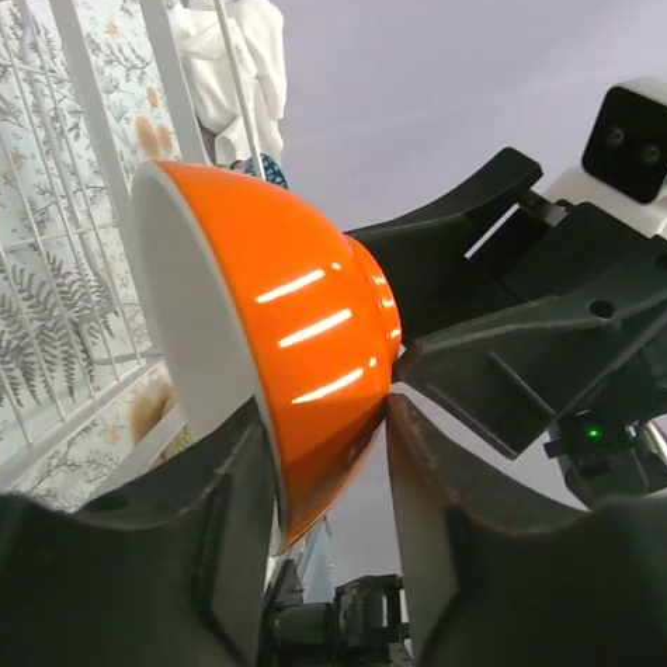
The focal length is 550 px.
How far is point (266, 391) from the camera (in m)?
0.116
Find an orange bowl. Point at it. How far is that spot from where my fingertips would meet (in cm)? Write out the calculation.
Where the fingertips would meet: pixel (332, 401), depth ≈ 14.9 cm
Orange bowl: pixel (268, 308), depth ≈ 11.9 cm
Ahead = object depth − fingertip depth = 11.9 − 14.9 = -3.0 cm
Right of the fingertips ≈ -1.3 cm
Down from the fingertips ≈ -2.4 cm
Total distance = √(ahead² + right² + down²) = √((-3.0)² + (-1.3)² + (-2.4)²) = 4.1 cm
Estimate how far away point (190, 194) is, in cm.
12.4
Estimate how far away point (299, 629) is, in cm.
55.9
